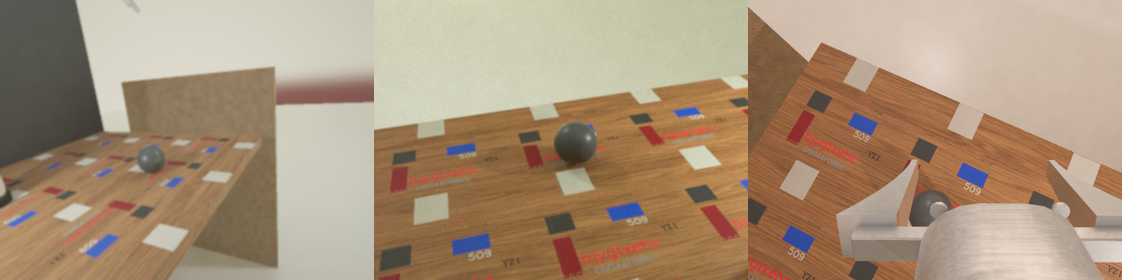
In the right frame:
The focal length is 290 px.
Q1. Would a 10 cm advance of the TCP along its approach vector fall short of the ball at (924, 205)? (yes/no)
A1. Yes

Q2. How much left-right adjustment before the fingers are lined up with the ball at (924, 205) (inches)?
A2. 2.3 in left

